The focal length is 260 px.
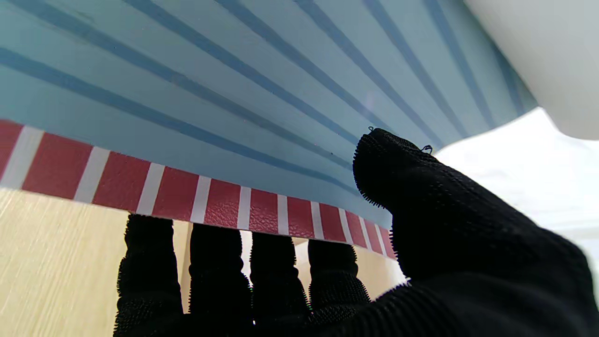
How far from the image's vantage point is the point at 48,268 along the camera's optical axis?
21.5cm

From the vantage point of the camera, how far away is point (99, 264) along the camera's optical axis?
0.894 feet

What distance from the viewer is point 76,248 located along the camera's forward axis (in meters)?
0.245

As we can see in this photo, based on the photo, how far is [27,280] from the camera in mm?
197

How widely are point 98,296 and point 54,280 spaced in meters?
0.061

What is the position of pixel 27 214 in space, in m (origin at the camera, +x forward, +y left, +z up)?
(0.202, 0.211, -0.036)

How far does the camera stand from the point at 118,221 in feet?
1.012

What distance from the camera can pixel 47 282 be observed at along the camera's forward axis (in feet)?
0.700

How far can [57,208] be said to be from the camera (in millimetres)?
230

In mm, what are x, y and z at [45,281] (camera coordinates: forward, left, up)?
(212, 207, -94)

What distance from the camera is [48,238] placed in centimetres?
21.8

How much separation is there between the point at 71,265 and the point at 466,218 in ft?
1.035

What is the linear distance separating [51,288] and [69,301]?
0.024 m

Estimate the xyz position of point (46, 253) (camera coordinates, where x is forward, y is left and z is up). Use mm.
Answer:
(215, 208, -71)

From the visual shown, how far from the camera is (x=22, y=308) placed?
0.626 feet
